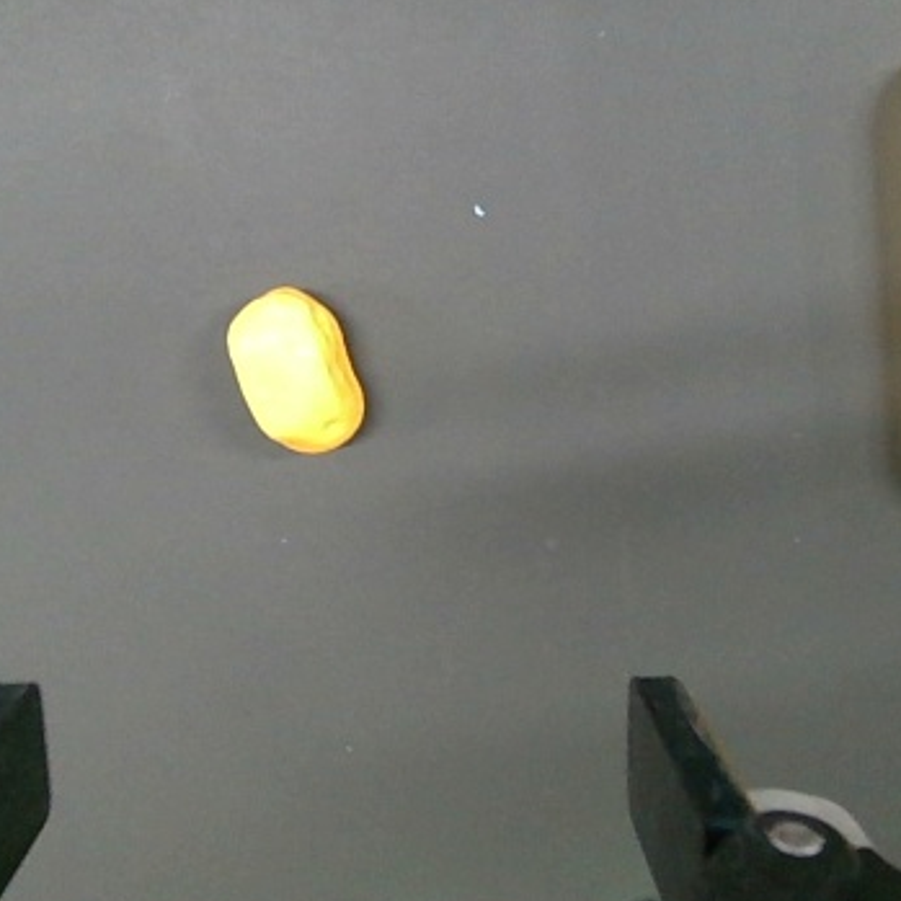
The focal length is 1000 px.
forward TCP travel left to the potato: 0.37 metres
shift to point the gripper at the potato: 0.05 metres left / 0.03 metres up
